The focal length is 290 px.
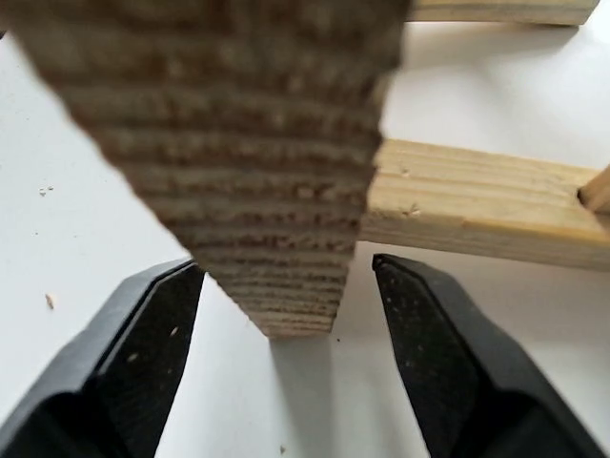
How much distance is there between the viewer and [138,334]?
6.1 cm

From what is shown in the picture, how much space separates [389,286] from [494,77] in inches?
6.72

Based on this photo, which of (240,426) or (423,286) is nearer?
(423,286)

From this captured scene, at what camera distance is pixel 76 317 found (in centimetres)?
11.2

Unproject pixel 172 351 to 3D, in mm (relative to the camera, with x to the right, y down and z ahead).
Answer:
(-33, 28, 76)

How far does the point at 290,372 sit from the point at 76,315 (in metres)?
0.086

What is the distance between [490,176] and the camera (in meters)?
0.097

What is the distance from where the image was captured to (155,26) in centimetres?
2.7

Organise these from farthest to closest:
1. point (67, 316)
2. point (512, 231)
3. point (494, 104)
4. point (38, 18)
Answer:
point (494, 104)
point (67, 316)
point (512, 231)
point (38, 18)

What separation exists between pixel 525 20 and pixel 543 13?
10 millimetres

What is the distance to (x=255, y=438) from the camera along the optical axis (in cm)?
9.4

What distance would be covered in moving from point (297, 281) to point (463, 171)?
0.230 ft

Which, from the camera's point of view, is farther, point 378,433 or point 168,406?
point 378,433

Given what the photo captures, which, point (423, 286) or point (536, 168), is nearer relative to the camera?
point (423, 286)

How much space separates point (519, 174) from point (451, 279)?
0.189 feet

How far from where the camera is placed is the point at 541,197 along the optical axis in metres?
0.095

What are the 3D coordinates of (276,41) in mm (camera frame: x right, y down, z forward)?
(-2, -20, 28)

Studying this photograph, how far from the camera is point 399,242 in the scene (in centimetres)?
9.8

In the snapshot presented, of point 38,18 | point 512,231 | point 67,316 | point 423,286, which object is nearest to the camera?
point 38,18

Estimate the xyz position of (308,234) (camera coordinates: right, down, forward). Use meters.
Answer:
(0.002, -0.002, 0.052)

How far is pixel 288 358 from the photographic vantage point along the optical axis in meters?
0.105

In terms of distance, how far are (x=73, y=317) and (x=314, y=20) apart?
0.432 ft

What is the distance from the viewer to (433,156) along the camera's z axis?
0.098 metres
